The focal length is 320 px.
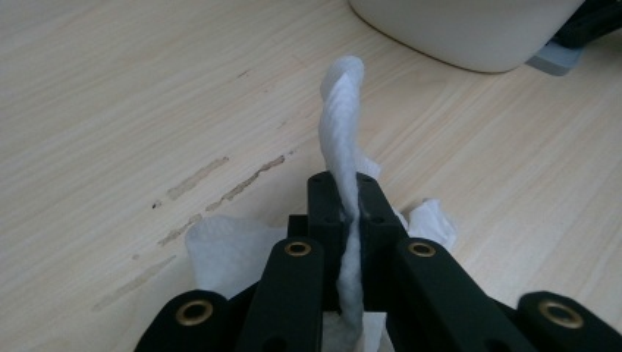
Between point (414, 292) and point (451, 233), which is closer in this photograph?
point (414, 292)

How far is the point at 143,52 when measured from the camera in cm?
25.9

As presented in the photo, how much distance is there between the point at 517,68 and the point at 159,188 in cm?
29.8

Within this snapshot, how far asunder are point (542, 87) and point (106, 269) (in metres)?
0.340

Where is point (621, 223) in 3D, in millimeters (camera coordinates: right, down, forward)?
(200, 31, 203)

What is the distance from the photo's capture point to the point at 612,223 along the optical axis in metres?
0.203

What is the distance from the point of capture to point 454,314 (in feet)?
0.173

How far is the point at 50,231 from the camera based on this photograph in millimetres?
186

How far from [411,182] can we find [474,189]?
4.2cm

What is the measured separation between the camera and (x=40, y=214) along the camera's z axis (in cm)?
19.0

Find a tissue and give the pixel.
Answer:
(342, 125)

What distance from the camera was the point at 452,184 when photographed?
0.697ft

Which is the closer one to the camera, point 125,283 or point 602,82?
point 125,283

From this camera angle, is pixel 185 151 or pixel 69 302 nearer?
pixel 69 302

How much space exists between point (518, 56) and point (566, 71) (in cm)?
5.0

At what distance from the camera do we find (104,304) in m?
0.169

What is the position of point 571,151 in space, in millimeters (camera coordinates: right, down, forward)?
(190, -17, 229)

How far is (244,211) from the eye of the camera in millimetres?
197
